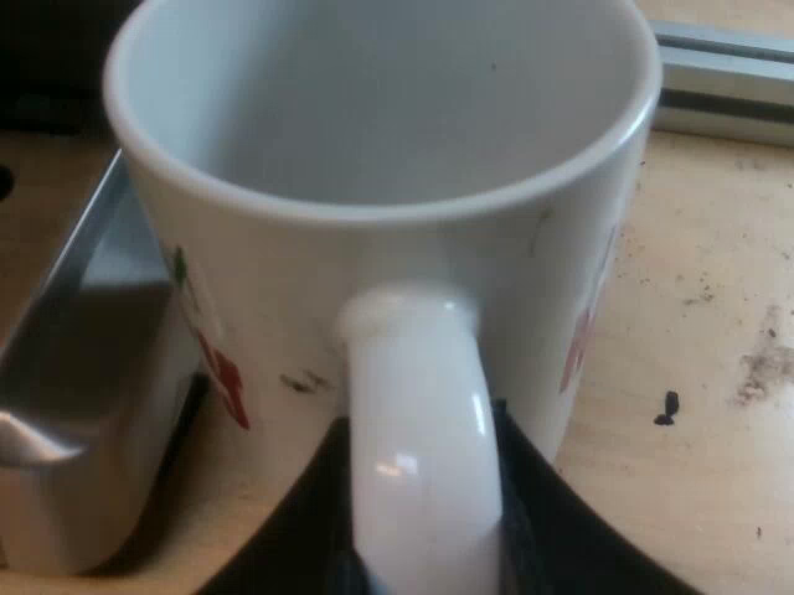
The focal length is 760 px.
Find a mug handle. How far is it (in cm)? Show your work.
Location: (423, 439)
Edges: (351, 446), (494, 437)
Apparent span = √((494 − 351)² + (446 − 437)²) = 143 px
True span ≈ 1.7 cm
Depth = focal length × true span / apparent span = 760 × 1.7 / 143 = 9.0 cm
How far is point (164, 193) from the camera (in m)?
0.107
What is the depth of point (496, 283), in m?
0.109
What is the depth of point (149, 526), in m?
0.195
